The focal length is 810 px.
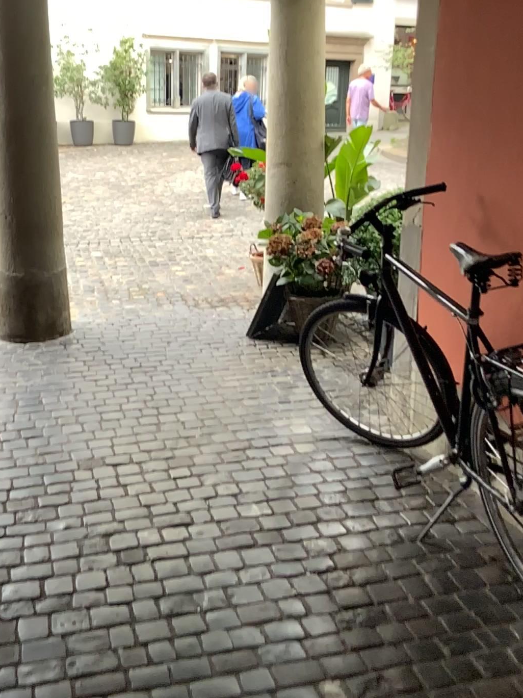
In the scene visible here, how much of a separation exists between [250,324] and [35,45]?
6.62 ft

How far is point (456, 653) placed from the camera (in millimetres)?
2213

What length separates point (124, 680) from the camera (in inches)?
82.0

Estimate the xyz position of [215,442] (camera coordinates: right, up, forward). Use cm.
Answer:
(-19, -40, 348)

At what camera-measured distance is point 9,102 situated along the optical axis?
174 inches

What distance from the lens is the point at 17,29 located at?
14.2 ft

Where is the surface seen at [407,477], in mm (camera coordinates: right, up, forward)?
(548, -481, 3129)

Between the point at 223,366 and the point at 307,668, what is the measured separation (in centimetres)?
243

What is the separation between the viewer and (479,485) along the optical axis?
103 inches

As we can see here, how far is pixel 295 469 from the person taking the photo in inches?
128

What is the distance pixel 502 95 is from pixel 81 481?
2053 mm

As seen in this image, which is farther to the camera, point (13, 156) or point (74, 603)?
point (13, 156)

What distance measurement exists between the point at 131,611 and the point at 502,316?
150cm

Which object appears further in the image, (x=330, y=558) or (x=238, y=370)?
(x=238, y=370)

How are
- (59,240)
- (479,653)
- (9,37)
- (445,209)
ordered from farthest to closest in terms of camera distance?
(59,240), (9,37), (445,209), (479,653)

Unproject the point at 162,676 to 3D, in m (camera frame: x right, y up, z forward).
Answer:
(-0.25, -0.82, 2.10)

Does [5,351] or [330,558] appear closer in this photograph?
[330,558]

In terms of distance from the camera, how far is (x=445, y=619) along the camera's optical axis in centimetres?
235

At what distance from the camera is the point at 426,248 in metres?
3.30

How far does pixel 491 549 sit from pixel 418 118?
168cm

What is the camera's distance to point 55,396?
3957 mm

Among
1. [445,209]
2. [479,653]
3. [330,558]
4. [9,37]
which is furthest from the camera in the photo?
[9,37]

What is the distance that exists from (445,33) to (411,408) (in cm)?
157
